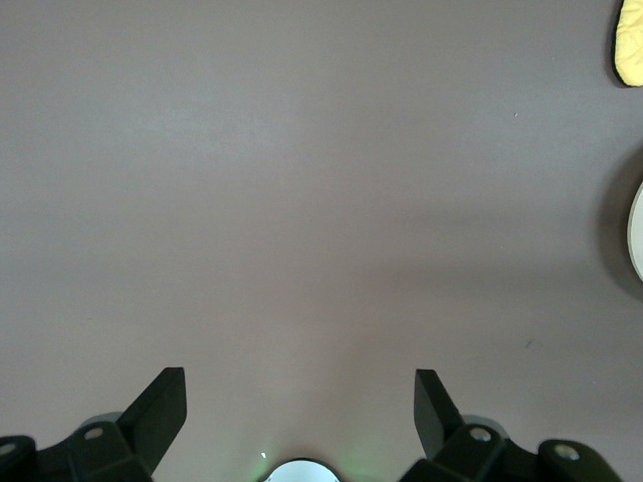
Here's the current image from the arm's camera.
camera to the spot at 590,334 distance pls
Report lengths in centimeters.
65 cm
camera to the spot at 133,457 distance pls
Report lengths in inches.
4 in
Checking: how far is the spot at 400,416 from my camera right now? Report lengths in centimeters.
69 cm
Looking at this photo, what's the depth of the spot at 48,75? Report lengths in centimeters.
59 cm
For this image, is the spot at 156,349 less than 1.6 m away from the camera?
Yes
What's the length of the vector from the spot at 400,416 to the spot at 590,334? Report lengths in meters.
0.35 m
